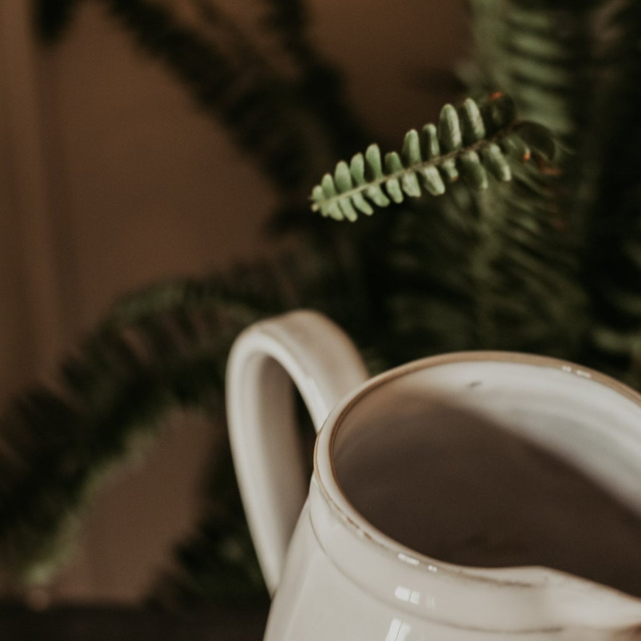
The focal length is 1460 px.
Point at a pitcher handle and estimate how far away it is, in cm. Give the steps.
Position in the image: (277, 421)
Endpoints: (269, 589), (301, 311)
Span in the image = √((301 - 269)² + (589 - 311)²) = 280 px
Actual span ≈ 7.3 cm
Depth = focal length × actual span / span in the image = 1460 × 7.3 / 280 = 38.1 cm
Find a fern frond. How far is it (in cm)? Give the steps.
Position in the image: (435, 160)
Endpoints: (312, 201), (539, 126)
Span in the image = √((539 - 312)² + (201 - 126)²) = 239 px
Actual span ≈ 5.5 cm
Depth = focal length × actual span / span in the image = 1460 × 5.5 / 239 = 33.6 cm
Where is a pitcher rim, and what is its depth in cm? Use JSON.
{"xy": [513, 571], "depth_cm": 29.4}
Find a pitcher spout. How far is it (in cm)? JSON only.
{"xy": [624, 603], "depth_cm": 29.1}
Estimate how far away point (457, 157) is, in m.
0.339
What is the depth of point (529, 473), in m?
0.385
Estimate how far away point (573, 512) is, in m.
0.392
